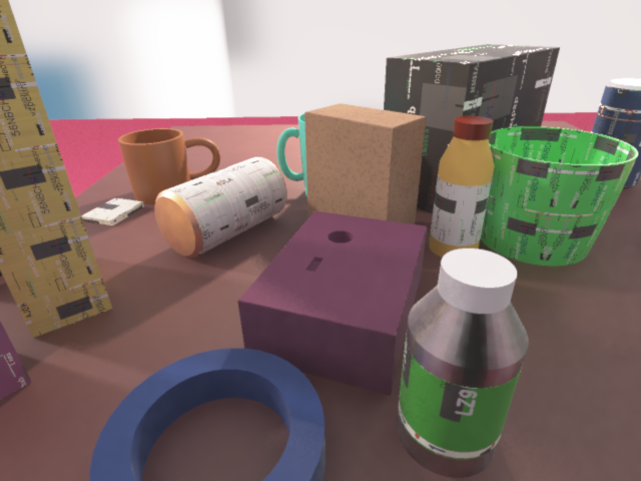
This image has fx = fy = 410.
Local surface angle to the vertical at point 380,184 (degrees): 0
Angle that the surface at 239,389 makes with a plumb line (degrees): 0
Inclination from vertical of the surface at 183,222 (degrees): 0
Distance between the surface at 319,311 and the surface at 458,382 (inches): 4
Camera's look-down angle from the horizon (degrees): 29
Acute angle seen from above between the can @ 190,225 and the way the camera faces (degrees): 37
